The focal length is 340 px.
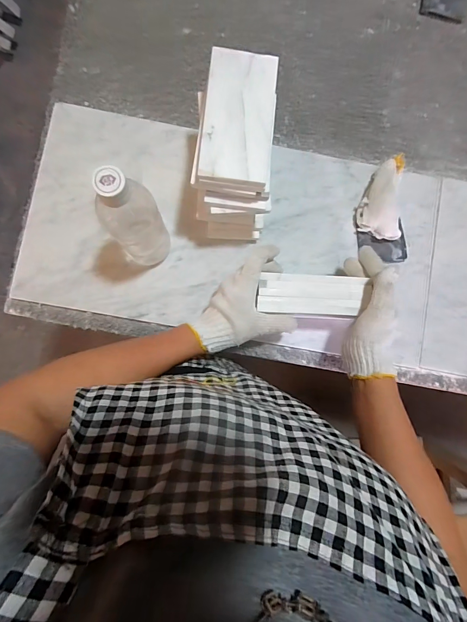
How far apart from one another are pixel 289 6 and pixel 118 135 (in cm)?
35.9

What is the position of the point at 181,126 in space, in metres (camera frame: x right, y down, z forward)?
(-0.082, -0.287, 0.533)

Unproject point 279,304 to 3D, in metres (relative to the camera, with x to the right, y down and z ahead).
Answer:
(0.059, -0.009, 0.437)

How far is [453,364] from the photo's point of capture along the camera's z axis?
52.1cm

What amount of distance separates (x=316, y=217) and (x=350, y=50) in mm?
298

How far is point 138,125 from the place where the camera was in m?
0.529

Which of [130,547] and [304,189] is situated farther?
[304,189]

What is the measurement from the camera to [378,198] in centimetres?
50.7

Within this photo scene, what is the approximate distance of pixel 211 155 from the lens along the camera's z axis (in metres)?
0.372

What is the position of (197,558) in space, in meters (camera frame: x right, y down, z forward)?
(-0.017, 0.114, 0.157)

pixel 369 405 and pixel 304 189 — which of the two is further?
pixel 304 189

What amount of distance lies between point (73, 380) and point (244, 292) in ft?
0.703

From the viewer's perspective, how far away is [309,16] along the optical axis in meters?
0.566

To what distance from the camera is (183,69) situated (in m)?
0.561

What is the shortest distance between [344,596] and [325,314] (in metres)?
0.312

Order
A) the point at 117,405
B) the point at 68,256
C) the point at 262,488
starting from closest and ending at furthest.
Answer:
the point at 262,488
the point at 117,405
the point at 68,256

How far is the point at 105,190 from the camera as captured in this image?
302 millimetres

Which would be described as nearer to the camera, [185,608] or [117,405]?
[185,608]

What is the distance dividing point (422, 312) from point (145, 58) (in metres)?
0.600

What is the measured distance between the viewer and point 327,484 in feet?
0.647

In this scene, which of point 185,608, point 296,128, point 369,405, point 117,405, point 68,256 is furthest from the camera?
point 296,128

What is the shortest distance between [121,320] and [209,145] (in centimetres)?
27.1

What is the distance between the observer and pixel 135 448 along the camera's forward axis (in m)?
0.193
